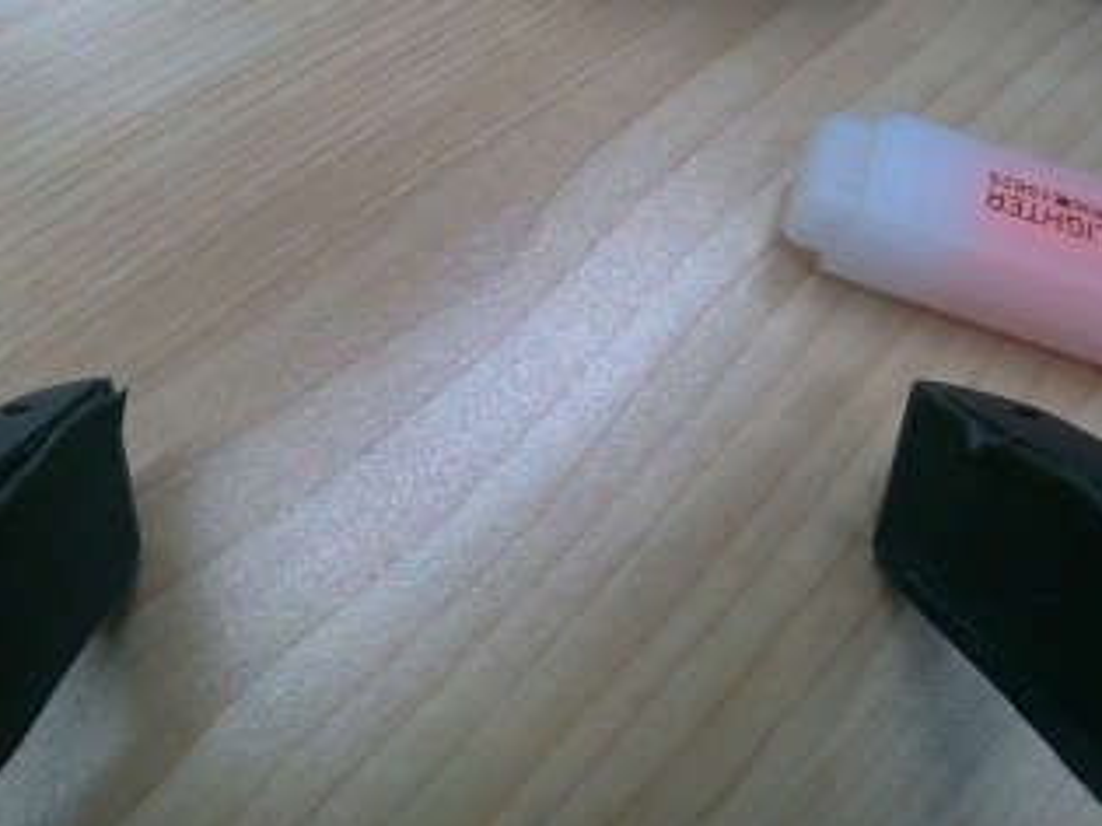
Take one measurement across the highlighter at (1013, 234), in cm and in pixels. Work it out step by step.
Physical size: about 2.3 cm
Edges: (985, 322), (1039, 159)
Size in the image = sqrt((1039 - 985)^2 + (322 - 159)^2) = 172 px
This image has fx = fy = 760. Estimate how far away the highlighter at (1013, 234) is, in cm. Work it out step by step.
Distance = focal length * physical size / size in the image = 760 * 2.3 / 172 = 10.2 cm
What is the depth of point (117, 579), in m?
0.085
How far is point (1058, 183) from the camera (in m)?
0.101
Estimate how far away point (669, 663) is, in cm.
9.1
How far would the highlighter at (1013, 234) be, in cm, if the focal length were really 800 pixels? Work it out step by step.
Distance = focal length * physical size / size in the image = 800 * 2.3 / 172 = 10.7 cm
